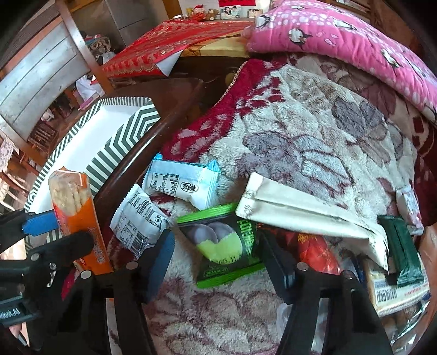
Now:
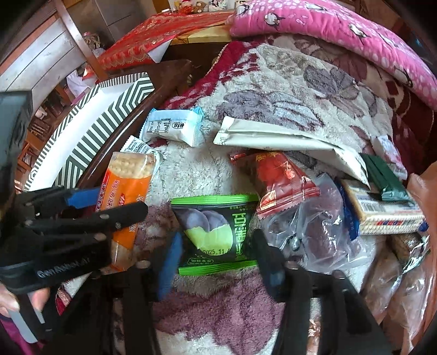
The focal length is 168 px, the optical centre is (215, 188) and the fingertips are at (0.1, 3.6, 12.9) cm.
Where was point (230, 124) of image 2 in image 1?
[257, 185]
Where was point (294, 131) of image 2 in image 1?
[329, 208]
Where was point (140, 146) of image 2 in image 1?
[144, 204]
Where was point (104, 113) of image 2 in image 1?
[100, 152]
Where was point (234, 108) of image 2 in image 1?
[258, 166]
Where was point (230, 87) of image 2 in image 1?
[250, 124]
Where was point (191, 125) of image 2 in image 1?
[203, 187]
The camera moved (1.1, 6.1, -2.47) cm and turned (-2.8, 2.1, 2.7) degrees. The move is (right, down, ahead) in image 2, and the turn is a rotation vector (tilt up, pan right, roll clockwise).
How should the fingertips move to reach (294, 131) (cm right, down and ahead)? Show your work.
In image 1: (329, 208)
Lens distortion: too large to triangulate
Depth by eye ≈ 12.6 cm
Right of the camera ≈ 6.7 cm
Down from the camera ≈ -4.9 cm
From the fingertips = (right, down, depth) − fingertips = (6.7, -4.9, 12.6) − (0.1, 3.6, 12.9) = (6.6, -8.5, -0.3) cm
Is that point where the fingertips would close? no
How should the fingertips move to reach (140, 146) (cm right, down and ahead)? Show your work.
In image 1: (144, 204)
Lens distortion: too large to triangulate
Depth by eye ≈ 17.4 cm
Right of the camera ≈ -8.6 cm
Down from the camera ≈ -4.8 cm
From the fingertips = (right, down, depth) − fingertips = (-8.6, -4.8, 17.4) − (0.1, 3.6, 12.9) = (-8.7, -8.4, 4.5) cm
Is that point where the fingertips would close? no
